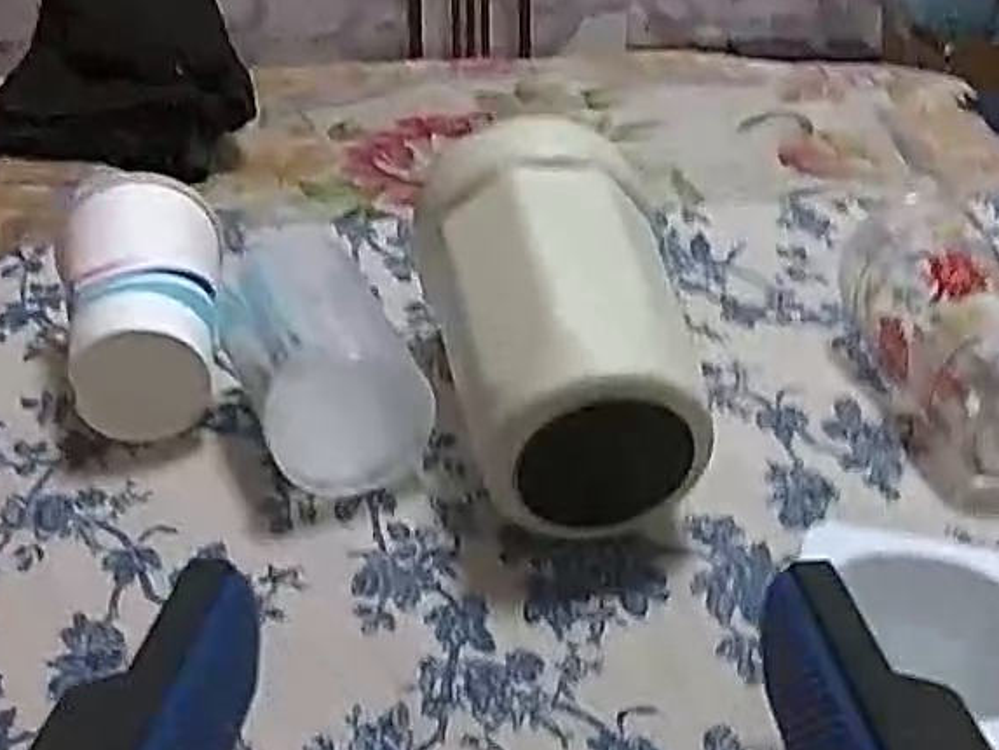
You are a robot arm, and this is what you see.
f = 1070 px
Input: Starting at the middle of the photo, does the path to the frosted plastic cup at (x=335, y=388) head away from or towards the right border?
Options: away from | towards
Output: away from
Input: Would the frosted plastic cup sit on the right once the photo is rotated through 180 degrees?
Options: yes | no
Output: yes
